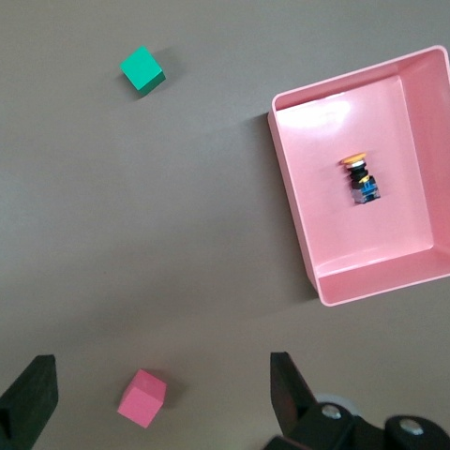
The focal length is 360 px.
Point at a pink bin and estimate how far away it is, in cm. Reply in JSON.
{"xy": [295, 197], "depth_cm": 53.2}
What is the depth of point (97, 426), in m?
0.71
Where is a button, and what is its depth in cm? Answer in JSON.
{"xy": [362, 180], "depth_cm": 57.6}
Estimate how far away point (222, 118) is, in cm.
60.7
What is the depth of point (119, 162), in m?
0.63
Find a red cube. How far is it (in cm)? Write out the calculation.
Pixel: (142, 397)
Edge pixels: (130, 419), (156, 377)
Apparent size = √((156 - 130)² + (419 - 377)²) = 49 px
Physical size ≈ 8.3 cm
Distance = focal length × physical size / apparent size = 360 × 8.3 / 49 = 61.0 cm
